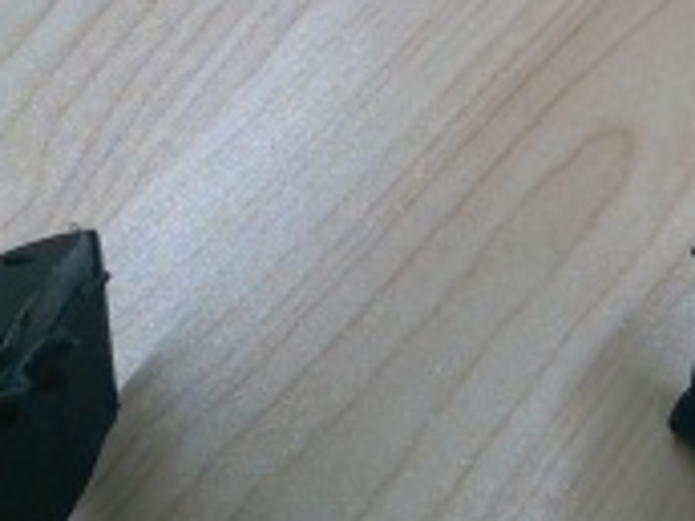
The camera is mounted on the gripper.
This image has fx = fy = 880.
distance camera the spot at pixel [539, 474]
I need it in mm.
Roughly 99mm.
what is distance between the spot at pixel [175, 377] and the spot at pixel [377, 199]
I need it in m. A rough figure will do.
My estimate is 0.04m.
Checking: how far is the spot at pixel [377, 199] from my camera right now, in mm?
Estimated at 117mm.
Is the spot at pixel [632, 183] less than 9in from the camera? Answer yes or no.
Yes.
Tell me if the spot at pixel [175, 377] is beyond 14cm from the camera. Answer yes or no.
No.
